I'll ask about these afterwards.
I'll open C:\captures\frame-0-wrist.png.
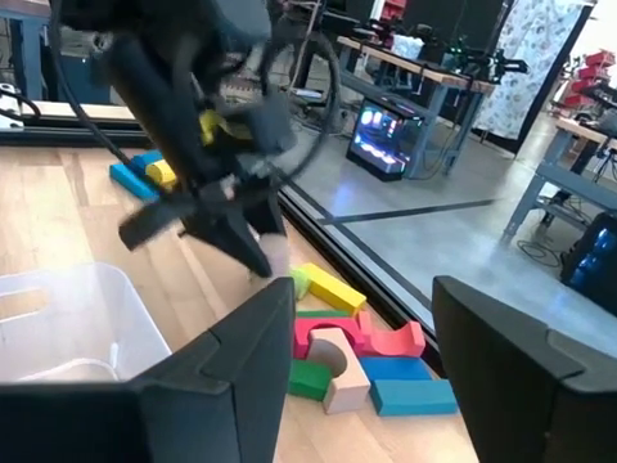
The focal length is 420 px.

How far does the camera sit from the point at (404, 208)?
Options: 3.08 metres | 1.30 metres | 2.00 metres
3.08 metres

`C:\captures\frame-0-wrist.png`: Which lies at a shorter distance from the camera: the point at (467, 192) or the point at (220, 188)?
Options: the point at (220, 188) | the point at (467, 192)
the point at (220, 188)

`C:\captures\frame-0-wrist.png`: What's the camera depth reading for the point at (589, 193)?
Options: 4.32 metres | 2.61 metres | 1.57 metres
2.61 metres

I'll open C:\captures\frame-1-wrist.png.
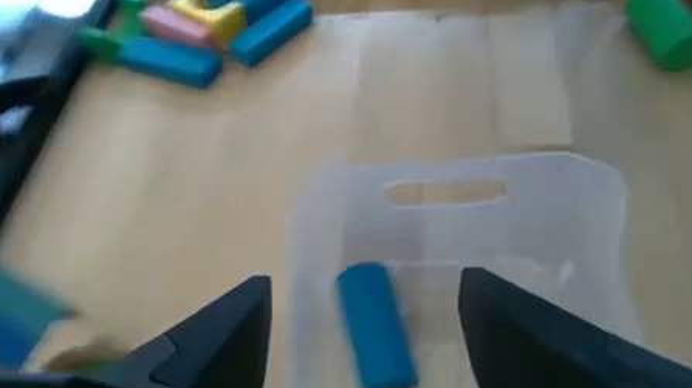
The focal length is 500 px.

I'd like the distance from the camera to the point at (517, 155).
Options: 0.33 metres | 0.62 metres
0.33 metres

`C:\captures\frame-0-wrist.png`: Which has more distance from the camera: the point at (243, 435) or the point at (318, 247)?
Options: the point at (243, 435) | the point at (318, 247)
the point at (318, 247)

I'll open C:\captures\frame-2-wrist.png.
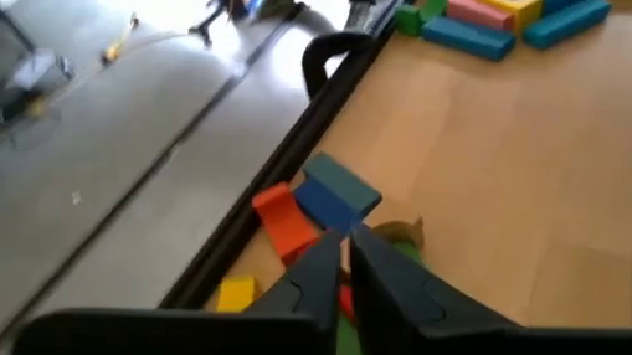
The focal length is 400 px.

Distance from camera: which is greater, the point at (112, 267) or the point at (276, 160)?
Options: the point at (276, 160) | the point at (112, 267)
the point at (112, 267)

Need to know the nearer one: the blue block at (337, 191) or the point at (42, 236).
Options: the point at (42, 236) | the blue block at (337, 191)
the blue block at (337, 191)

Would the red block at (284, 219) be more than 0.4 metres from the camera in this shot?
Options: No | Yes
No

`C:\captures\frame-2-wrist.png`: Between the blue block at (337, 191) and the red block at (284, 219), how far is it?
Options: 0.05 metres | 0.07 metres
0.05 metres

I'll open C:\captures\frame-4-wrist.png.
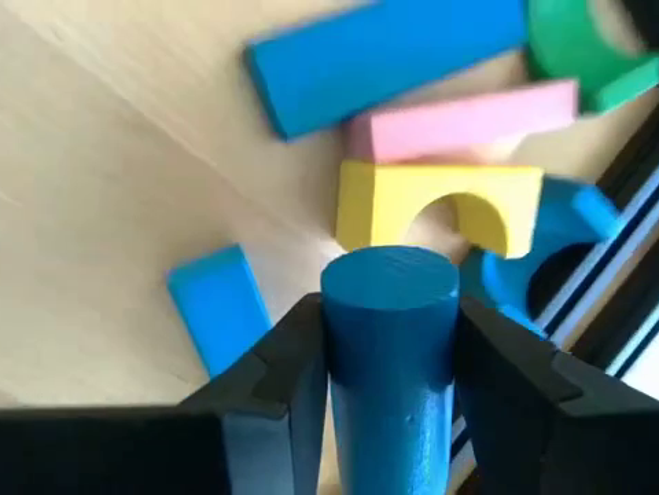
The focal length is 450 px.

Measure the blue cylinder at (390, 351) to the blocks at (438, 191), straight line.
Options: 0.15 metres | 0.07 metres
0.07 metres

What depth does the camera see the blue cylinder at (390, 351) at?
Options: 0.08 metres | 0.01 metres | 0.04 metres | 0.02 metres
0.08 metres

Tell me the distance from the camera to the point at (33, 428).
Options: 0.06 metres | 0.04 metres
0.04 metres

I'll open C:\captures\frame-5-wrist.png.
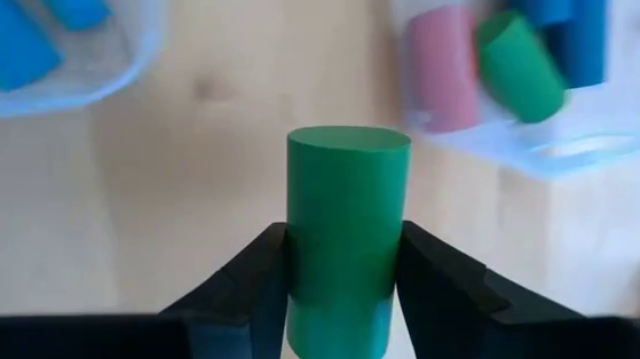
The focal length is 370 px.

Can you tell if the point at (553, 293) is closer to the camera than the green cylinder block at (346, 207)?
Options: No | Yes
No

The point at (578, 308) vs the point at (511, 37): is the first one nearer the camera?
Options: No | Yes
No

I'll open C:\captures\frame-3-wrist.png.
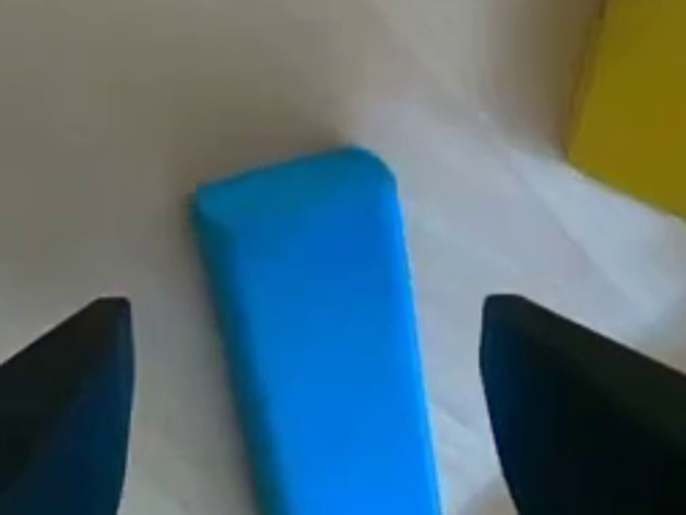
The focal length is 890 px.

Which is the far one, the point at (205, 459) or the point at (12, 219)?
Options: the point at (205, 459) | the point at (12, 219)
the point at (205, 459)

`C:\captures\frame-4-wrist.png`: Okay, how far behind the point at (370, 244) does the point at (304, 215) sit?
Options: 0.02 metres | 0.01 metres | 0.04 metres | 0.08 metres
0.02 metres

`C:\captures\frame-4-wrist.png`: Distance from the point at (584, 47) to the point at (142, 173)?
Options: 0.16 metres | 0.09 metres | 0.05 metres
0.16 metres

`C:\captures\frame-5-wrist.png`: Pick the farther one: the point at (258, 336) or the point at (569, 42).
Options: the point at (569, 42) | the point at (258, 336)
the point at (569, 42)

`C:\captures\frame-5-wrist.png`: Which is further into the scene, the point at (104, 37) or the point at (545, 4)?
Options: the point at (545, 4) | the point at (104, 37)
the point at (545, 4)

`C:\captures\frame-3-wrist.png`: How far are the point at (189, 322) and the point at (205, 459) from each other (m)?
0.02 metres

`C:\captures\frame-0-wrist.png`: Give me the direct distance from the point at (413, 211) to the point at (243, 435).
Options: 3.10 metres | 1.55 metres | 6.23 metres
3.10 metres

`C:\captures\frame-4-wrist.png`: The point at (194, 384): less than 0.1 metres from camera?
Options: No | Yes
No

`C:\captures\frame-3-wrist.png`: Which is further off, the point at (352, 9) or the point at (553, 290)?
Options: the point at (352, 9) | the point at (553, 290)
the point at (553, 290)

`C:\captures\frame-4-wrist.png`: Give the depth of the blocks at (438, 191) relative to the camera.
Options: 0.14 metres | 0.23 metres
0.14 metres

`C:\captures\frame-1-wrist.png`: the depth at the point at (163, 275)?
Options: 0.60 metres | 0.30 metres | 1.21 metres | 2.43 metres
0.30 metres

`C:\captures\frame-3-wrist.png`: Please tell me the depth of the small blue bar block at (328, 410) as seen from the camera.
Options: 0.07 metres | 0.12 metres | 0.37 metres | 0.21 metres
0.12 metres

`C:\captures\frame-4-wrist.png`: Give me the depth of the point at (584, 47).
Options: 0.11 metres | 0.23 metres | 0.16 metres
0.16 metres

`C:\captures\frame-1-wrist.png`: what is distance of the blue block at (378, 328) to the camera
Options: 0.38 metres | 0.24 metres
0.24 metres

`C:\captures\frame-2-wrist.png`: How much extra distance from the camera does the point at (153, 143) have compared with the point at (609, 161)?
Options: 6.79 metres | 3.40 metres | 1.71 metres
1.71 metres

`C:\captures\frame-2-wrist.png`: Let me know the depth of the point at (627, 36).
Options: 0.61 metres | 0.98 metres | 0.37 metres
0.37 metres

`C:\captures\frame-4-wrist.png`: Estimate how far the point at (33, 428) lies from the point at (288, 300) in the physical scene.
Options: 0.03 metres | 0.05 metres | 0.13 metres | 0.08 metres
0.13 metres

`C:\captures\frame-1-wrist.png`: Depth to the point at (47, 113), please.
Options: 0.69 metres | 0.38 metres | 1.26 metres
0.38 metres

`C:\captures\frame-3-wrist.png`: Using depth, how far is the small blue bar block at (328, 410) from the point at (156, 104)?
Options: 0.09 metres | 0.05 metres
0.05 metres

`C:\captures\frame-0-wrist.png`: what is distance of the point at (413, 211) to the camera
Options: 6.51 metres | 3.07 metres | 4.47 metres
3.07 metres

